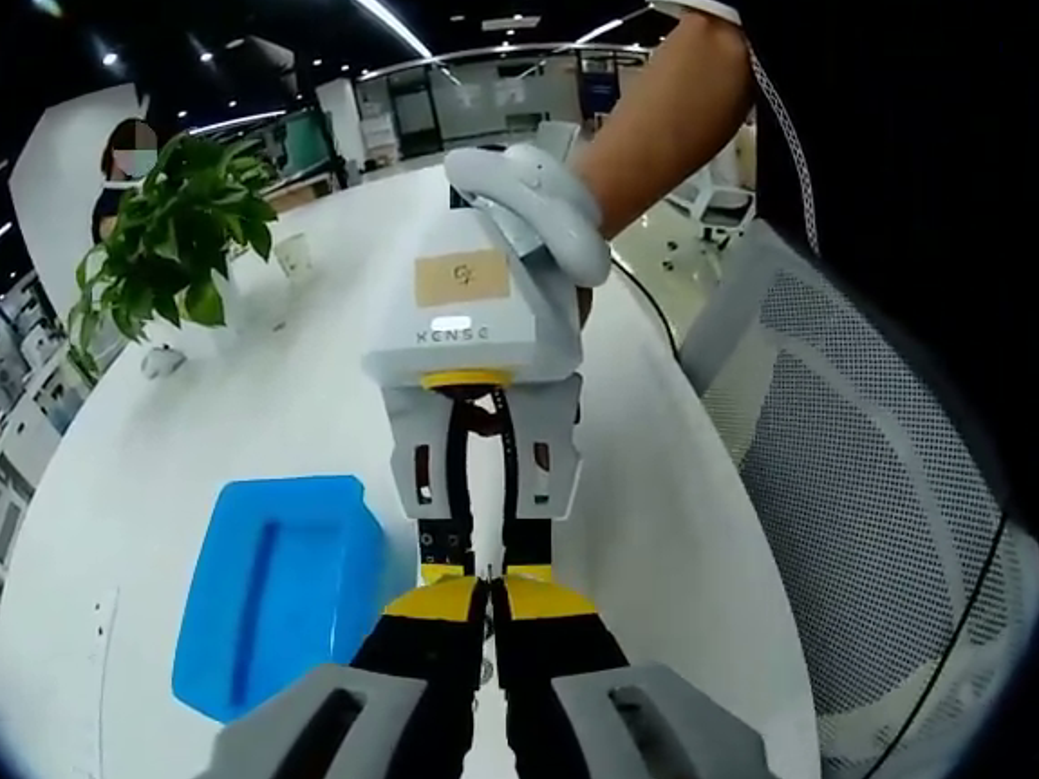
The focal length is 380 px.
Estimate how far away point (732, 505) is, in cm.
21.6
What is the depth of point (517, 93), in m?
4.283
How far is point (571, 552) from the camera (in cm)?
21.9
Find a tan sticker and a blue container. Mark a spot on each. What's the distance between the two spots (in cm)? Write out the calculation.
Tan sticker: at (456, 277), depth: about 9.8 cm
Blue container: at (284, 600), depth: about 21.2 cm
Difference across the image: about 21.6 cm
Depth difference = 21.2 - 9.8 = 11.4 cm
Distance = sqrt(difference across the image^2 + depth difference^2) = sqrt(21.6^2 + 11.4^2) = 24.4 cm
